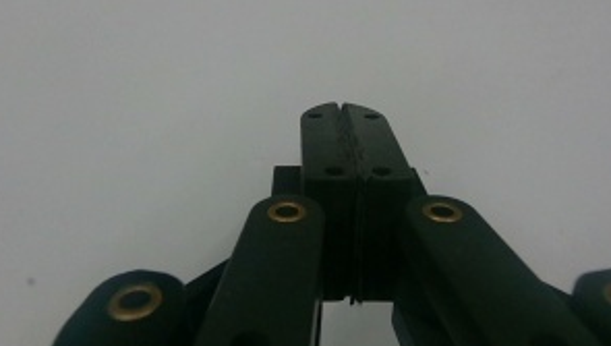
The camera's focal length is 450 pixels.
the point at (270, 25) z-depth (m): 0.184
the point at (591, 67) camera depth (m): 0.161
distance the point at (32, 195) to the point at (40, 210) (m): 0.007
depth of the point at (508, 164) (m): 0.143
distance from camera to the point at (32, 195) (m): 0.149
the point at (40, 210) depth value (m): 0.146
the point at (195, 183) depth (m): 0.147
